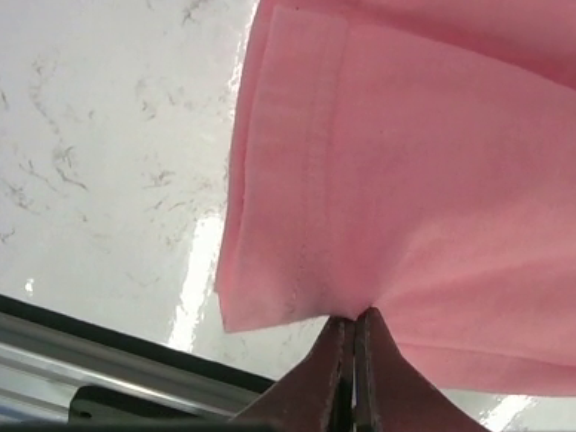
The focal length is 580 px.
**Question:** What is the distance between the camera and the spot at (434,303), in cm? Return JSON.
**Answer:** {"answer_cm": 24.0}

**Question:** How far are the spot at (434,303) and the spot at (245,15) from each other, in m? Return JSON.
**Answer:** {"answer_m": 0.134}

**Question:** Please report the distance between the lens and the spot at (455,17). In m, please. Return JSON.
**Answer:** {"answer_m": 0.190}

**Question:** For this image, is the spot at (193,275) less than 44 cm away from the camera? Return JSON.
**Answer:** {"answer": true}

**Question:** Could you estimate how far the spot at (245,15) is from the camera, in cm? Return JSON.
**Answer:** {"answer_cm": 20.6}

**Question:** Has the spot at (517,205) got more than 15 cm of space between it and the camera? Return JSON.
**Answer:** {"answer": true}

